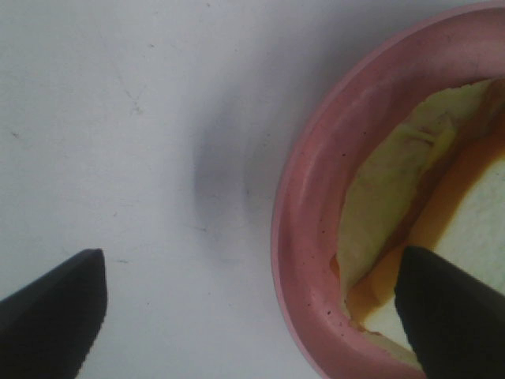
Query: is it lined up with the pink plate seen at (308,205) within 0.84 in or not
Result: nope
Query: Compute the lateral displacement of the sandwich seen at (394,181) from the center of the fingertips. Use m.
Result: right 0.070 m
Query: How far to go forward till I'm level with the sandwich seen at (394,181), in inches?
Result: 2.9 in
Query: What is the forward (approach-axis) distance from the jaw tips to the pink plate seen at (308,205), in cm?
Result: 8.4 cm
